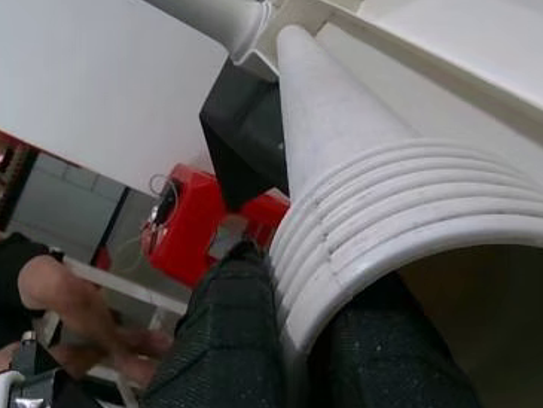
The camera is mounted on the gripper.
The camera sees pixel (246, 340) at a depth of 65 millimeters.
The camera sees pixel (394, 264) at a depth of 64 millimeters.
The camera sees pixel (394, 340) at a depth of 63 millimeters.
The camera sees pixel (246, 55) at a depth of 446 millimeters.
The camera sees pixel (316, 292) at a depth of 69 millimeters.
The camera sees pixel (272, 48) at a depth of 434 millimeters.
